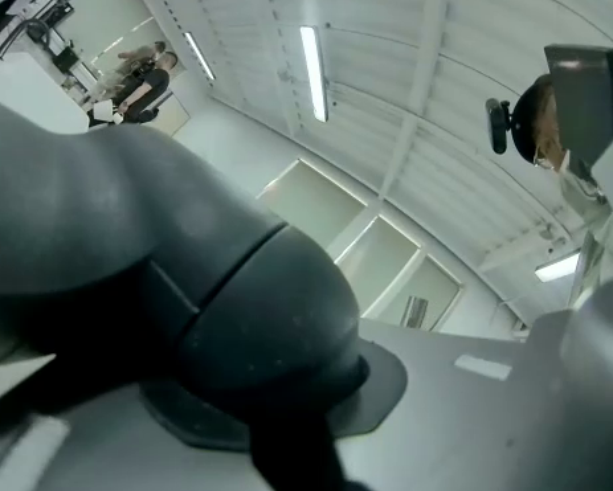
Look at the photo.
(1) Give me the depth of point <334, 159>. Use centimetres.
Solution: 319.1 centimetres
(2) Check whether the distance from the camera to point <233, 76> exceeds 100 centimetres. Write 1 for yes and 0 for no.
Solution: 1
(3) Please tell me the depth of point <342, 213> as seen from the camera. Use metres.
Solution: 3.221 metres
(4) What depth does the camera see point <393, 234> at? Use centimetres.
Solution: 304.0 centimetres
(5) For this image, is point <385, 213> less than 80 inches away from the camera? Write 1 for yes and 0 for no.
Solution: 0
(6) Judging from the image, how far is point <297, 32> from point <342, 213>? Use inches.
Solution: 103.0 inches
